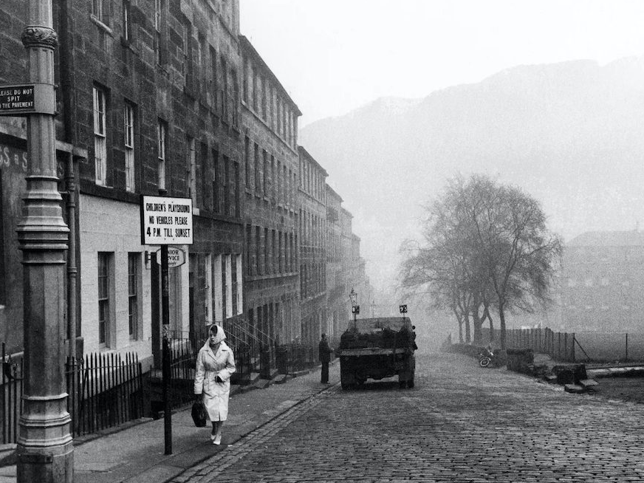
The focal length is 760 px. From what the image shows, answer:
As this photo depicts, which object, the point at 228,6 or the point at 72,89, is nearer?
the point at 72,89

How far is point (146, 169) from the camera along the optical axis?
756 inches

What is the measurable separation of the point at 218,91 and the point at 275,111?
14.5 m

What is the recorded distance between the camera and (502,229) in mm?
54627

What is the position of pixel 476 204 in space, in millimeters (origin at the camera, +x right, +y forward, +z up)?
(11358, 55535, 2736)

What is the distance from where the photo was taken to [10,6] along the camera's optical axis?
12.1 m

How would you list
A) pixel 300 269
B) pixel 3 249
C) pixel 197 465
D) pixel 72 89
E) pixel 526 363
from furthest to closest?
pixel 300 269 → pixel 526 363 → pixel 72 89 → pixel 3 249 → pixel 197 465

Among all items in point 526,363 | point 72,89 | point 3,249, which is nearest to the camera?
point 3,249

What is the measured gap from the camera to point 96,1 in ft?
54.9

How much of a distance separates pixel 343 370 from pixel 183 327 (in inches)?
196

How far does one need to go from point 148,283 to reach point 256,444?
347 inches

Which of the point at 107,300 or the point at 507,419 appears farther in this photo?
the point at 107,300

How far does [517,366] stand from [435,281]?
3031 centimetres

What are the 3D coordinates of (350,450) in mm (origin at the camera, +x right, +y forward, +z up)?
(370, 9841, -2711)

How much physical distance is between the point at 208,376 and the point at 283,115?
35091 millimetres

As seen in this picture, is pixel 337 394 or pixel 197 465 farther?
pixel 337 394

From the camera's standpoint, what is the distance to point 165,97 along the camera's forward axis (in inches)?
824

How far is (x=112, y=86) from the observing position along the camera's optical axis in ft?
56.1

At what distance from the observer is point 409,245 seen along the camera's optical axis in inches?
2616

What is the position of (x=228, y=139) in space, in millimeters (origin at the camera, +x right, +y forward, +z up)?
(-3426, 28199, 3756)

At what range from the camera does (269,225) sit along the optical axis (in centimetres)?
3817

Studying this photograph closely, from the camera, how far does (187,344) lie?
2094cm

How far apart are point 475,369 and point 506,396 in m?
17.5
